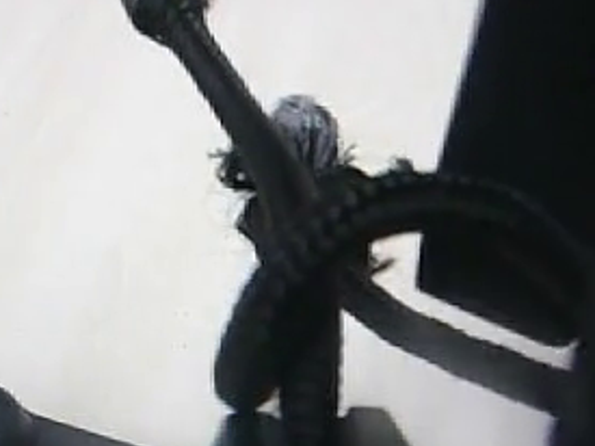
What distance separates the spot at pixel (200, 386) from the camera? 0.340 m
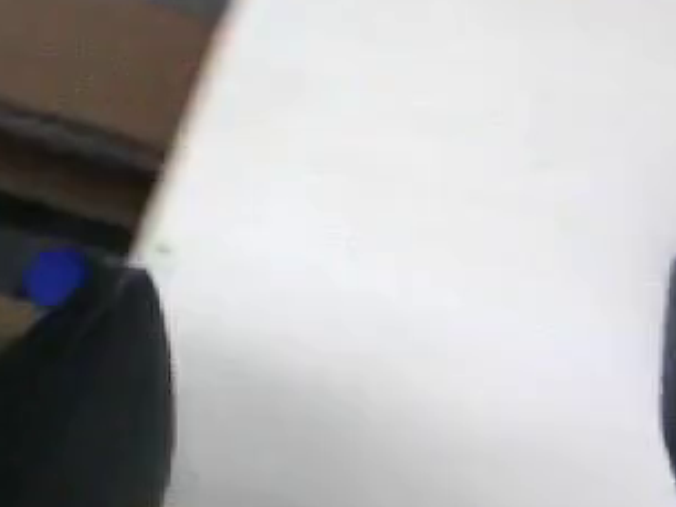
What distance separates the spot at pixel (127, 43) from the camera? 0.530 m
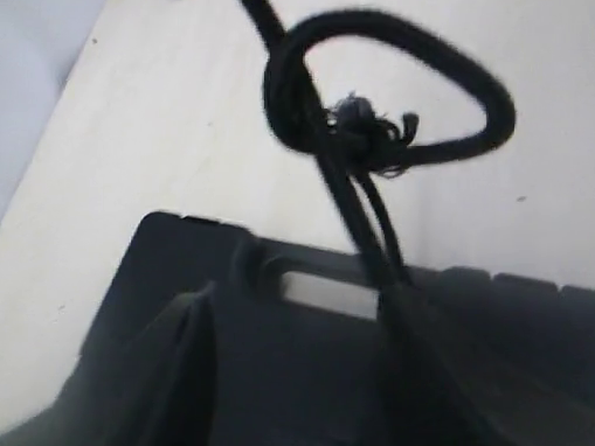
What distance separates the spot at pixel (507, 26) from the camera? 0.424 m
